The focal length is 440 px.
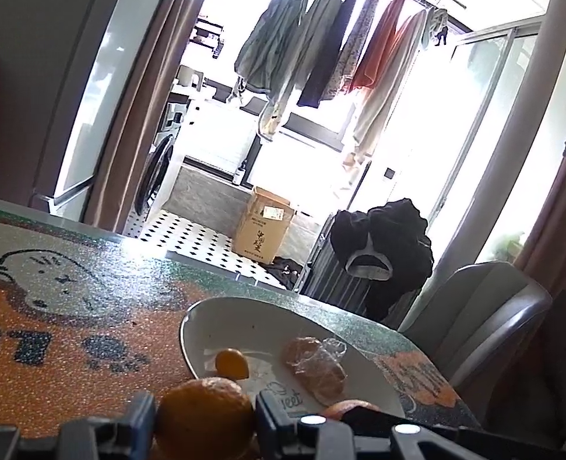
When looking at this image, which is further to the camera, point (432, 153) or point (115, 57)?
point (432, 153)

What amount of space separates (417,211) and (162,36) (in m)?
1.112

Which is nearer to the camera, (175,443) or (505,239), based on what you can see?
(175,443)

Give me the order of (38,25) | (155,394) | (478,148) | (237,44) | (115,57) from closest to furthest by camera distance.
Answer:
(155,394)
(38,25)
(115,57)
(478,148)
(237,44)

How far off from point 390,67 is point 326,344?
225.3cm

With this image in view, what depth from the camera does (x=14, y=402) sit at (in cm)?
20.7

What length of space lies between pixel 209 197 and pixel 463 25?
7.264 ft

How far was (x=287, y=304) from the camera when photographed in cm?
54.1

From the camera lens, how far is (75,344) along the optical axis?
0.939 feet

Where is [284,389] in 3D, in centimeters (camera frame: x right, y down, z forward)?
(0.4, 13.4, 35.0)

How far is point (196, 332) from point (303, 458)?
0.789 feet

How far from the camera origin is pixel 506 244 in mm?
1586

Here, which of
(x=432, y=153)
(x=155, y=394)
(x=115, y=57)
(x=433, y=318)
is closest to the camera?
(x=155, y=394)

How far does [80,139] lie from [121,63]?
250 millimetres

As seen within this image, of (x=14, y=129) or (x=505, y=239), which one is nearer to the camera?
(x=14, y=129)

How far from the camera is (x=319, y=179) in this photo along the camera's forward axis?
307.2cm

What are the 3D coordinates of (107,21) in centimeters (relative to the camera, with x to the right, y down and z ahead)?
(-35.1, -46.8, 80.8)

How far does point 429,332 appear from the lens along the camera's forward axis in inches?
59.86

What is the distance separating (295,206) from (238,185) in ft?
1.440

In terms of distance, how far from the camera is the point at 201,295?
17.99 inches

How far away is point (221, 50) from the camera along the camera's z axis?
2793 millimetres

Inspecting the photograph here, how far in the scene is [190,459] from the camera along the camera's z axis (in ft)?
0.385

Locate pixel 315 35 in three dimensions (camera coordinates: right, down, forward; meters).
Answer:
(0.215, -1.077, 2.237)
